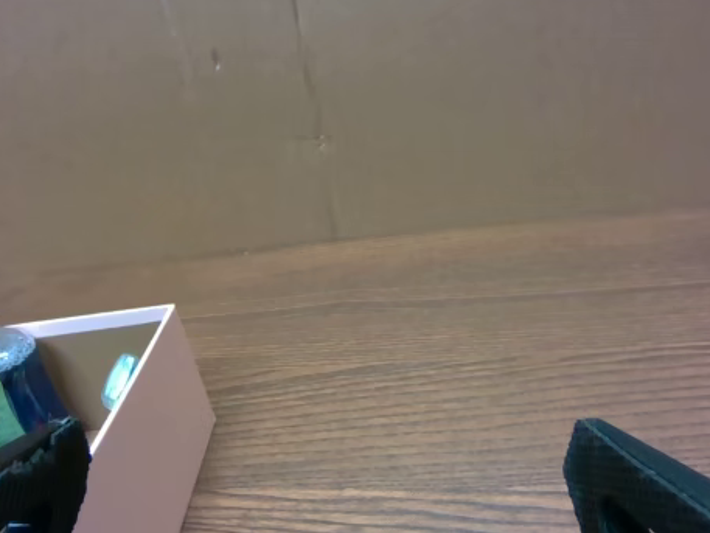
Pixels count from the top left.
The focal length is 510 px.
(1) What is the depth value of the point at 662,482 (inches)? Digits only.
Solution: 2.9
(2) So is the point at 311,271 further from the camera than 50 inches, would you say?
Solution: no
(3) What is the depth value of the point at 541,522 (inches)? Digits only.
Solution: 10.8
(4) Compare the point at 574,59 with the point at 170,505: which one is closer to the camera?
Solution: point at 170,505
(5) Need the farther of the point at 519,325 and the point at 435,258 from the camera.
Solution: point at 435,258
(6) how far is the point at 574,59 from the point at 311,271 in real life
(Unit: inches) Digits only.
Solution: 14.0
